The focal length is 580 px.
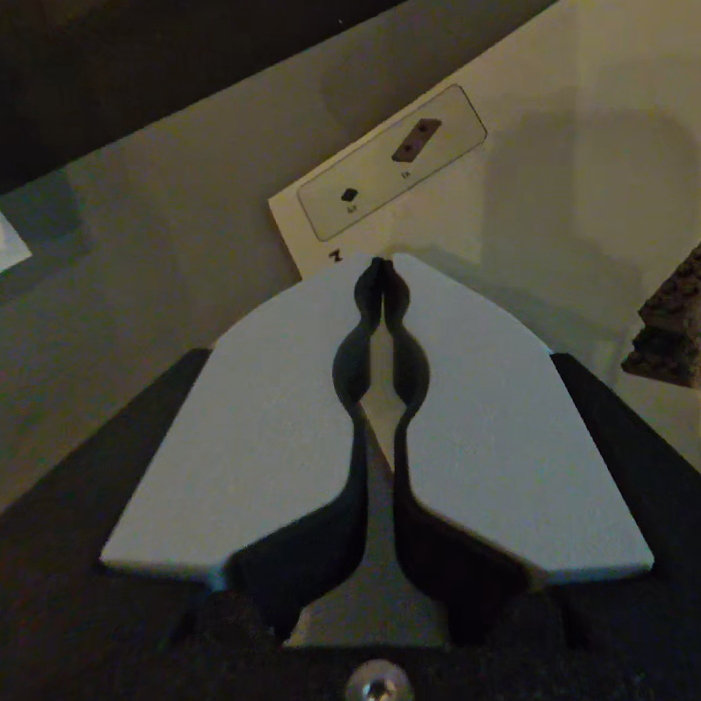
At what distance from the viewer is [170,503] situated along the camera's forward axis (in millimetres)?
73

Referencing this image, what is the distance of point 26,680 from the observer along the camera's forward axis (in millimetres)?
59

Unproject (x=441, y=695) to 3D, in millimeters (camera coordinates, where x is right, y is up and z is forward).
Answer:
(8, -29, 52)

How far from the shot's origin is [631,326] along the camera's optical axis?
133 millimetres

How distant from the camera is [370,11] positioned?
0.167m

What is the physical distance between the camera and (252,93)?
17.4 centimetres

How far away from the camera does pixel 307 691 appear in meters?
0.053

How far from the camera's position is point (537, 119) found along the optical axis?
0.459 feet

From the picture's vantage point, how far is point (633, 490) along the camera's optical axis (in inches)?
2.84

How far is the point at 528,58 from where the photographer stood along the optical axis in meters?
0.140
